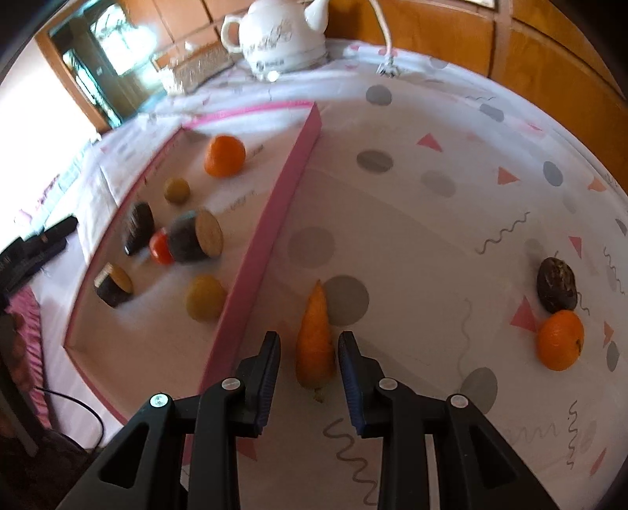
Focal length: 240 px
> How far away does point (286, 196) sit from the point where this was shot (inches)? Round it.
6 inches
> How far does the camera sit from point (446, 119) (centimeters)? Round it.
19 centimeters
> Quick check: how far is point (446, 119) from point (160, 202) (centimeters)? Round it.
32 centimeters
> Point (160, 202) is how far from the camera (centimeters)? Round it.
21 centimeters
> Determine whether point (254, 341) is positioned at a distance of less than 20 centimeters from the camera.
yes
